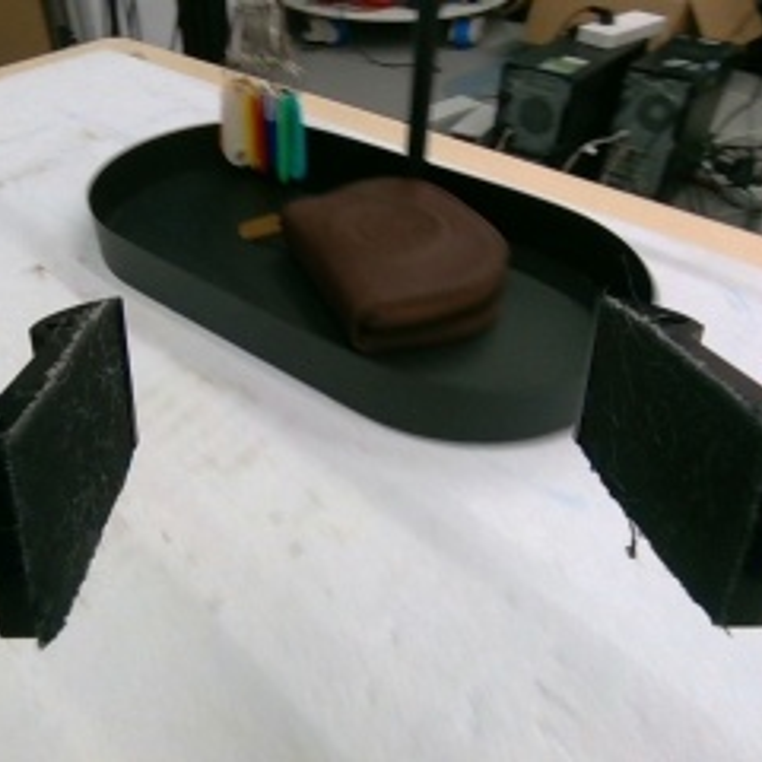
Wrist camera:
Could you tell me whether the brown pouch at pixel (401,255) would fit into a gap 200 millimetres wide? Write 1 for yes and 0 for no. 1
What distance separates the brown pouch at pixel (401,255) from the camera? 307 millimetres
